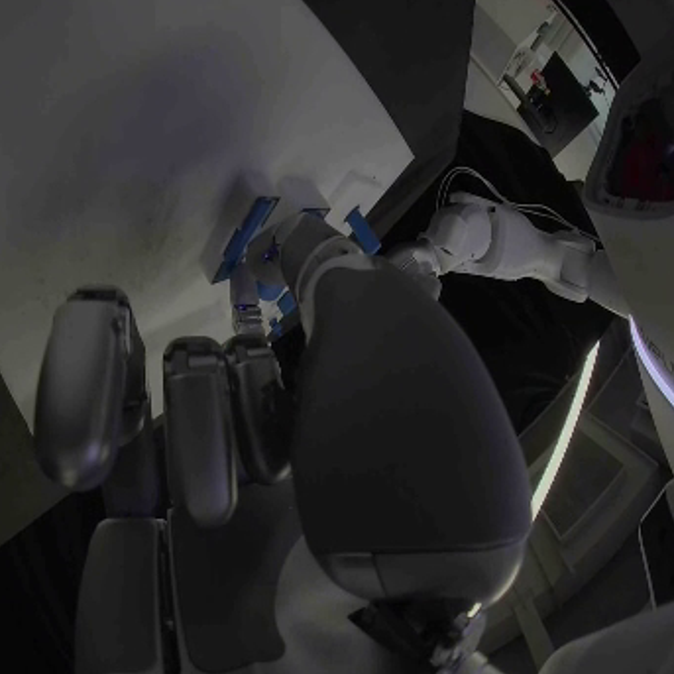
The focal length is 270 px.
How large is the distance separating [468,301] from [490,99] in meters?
0.871

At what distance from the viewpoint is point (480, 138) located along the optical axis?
3.385ft

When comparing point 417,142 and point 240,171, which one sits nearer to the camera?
point 240,171

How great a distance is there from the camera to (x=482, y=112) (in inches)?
41.76

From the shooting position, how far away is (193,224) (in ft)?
0.313

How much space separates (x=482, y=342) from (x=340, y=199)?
1193 millimetres

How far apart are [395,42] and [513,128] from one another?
1449 millimetres

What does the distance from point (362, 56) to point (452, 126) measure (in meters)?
0.297

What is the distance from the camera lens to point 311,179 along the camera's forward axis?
14.1 centimetres

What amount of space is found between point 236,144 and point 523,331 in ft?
4.817

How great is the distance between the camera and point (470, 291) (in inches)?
45.78

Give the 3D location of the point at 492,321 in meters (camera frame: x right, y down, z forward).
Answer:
(0.745, -0.052, 1.165)

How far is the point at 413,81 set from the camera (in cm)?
13.6

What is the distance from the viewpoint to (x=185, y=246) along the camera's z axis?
0.331ft

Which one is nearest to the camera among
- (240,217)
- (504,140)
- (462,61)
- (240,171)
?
(240,171)

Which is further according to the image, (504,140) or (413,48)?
(504,140)

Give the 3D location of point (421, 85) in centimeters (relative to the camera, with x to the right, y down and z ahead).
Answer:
(6.3, -13.7, 14.8)

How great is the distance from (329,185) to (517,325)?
1.355 metres

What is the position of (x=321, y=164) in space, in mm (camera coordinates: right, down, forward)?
(-7, -77, 136)

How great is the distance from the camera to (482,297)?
1162mm

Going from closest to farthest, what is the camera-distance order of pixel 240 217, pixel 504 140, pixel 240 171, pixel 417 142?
pixel 240 171, pixel 240 217, pixel 417 142, pixel 504 140

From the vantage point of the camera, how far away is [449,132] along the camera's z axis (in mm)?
317

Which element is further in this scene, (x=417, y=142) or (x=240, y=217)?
(x=417, y=142)
